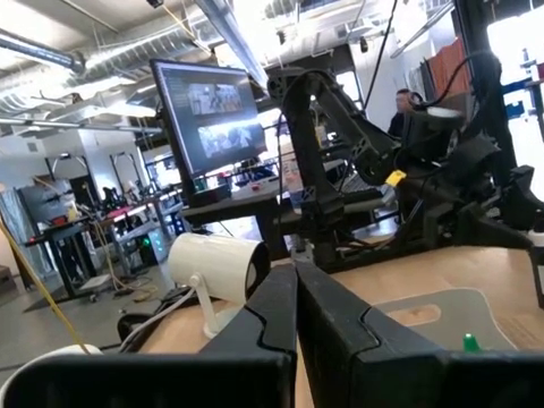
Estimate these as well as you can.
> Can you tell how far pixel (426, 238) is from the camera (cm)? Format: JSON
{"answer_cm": 46.8}
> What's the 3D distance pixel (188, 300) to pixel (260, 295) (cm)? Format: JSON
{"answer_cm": 77.2}
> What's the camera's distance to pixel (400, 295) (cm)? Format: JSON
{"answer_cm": 60.1}
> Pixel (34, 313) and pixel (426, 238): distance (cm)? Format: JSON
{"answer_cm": 489.6}
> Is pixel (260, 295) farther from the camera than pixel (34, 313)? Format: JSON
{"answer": false}
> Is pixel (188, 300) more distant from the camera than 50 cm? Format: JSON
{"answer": true}
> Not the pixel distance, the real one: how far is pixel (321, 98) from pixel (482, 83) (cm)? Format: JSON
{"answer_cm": 31.0}
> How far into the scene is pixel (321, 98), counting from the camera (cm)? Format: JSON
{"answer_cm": 64.0}
